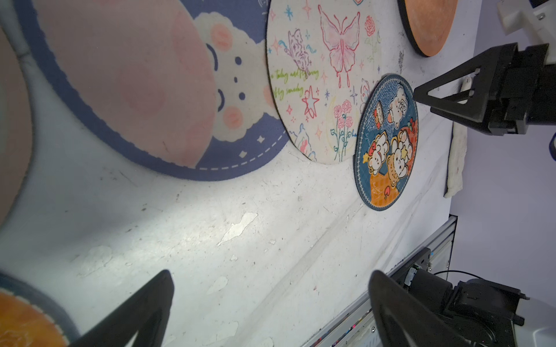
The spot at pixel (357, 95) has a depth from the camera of 22.5 cm.
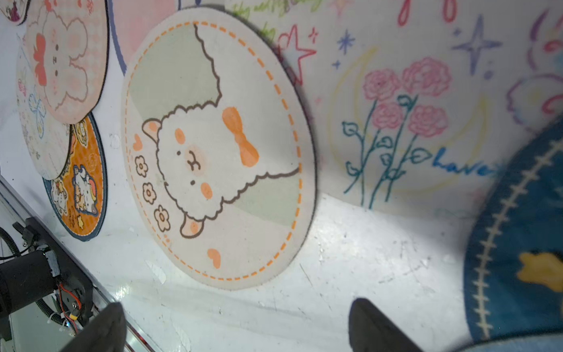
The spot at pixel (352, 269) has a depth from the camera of 15.1 cm.
